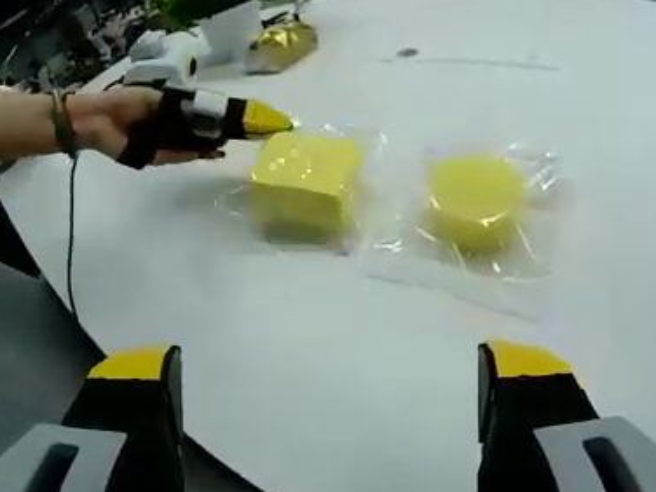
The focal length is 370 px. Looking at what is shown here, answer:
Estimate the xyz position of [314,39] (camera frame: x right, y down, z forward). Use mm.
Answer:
(-28, -425, 676)

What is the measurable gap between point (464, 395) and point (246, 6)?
836mm

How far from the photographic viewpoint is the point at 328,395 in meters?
0.23

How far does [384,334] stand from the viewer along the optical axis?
0.806ft

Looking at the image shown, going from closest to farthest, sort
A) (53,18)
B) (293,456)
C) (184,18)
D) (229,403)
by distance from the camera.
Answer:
(293,456), (229,403), (184,18), (53,18)

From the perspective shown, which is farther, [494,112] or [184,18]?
[184,18]

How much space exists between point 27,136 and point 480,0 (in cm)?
95.9

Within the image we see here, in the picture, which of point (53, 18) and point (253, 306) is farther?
point (53, 18)

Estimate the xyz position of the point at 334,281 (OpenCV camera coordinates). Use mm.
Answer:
(5, 28, 287)

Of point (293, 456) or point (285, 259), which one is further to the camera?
point (285, 259)

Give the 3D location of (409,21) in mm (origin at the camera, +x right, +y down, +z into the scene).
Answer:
(182, -489, 690)

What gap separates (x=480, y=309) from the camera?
0.773 ft

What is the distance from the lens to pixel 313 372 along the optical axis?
0.24 meters

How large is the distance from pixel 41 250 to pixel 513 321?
2.023 feet

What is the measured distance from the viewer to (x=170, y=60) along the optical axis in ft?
1.05

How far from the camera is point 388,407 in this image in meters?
0.21

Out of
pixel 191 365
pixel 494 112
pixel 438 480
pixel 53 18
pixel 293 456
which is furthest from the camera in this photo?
pixel 53 18

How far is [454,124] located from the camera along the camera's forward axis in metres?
0.38

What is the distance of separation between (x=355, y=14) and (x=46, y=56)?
552.1 centimetres

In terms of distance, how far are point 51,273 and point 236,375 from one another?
346mm

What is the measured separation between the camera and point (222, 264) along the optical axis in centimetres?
33.4

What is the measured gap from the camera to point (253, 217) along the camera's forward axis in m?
0.37

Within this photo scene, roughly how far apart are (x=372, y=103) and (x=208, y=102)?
23.4 centimetres
